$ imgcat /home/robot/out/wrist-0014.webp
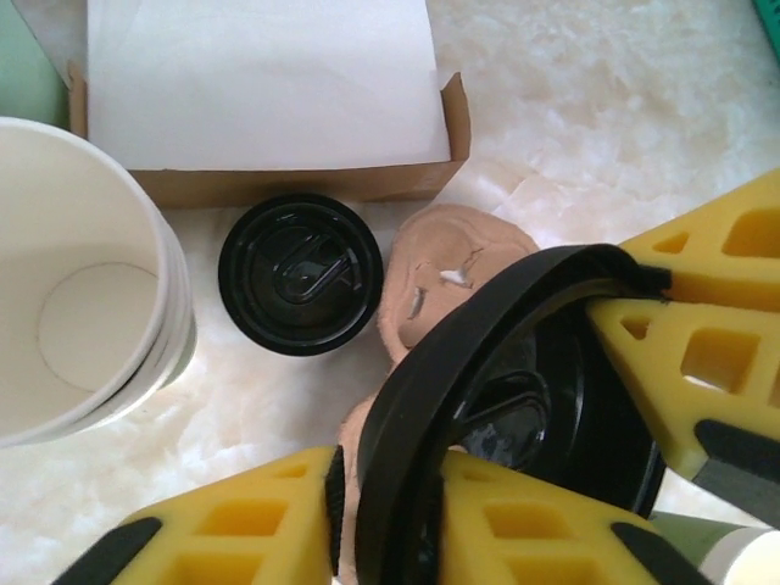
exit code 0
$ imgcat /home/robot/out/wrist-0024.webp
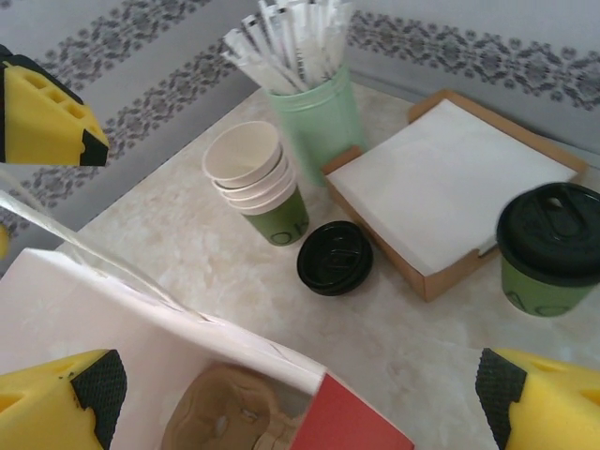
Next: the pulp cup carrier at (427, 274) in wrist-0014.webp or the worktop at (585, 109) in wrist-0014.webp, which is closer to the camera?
The pulp cup carrier.

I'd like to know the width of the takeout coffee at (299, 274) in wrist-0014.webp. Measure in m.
I'd estimate 0.090 meters.

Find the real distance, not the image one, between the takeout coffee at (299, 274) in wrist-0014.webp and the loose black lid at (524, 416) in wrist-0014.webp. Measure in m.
Looks like 0.182 meters.

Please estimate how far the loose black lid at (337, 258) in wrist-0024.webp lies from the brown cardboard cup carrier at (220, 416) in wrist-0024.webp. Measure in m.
Approximately 0.210 meters.

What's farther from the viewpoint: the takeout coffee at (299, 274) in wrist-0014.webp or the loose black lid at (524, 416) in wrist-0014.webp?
It would be the takeout coffee.

